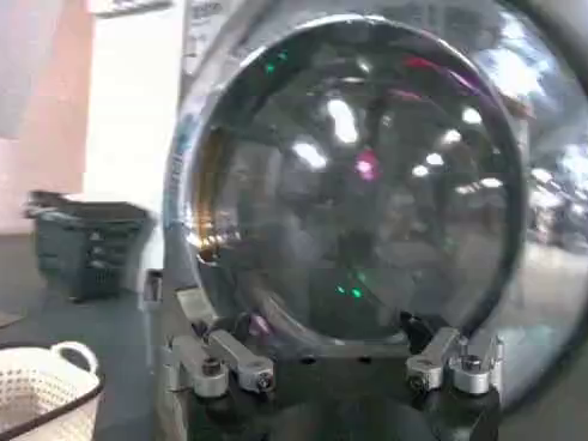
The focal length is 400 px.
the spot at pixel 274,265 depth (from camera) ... 0.58 m.
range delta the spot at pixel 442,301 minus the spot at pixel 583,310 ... 0.09 m.
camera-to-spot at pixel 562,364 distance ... 0.39 m.
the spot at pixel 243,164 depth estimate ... 0.59 m.
